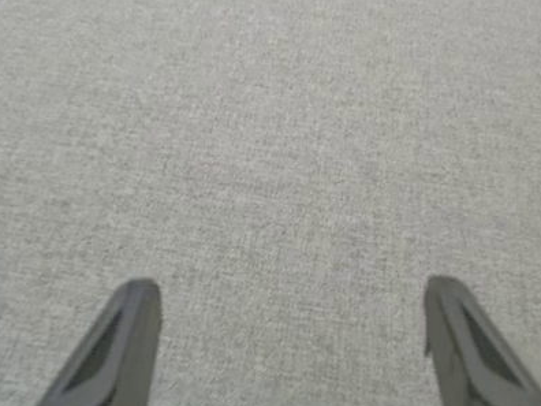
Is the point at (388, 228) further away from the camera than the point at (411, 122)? no
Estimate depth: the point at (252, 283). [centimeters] 17.6
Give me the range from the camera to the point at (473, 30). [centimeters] 29.7
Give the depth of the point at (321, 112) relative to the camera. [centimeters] 23.4
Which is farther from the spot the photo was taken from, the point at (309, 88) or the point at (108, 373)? point at (309, 88)
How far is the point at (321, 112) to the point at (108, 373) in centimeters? 16.4
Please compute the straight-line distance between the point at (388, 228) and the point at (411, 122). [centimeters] 5.7
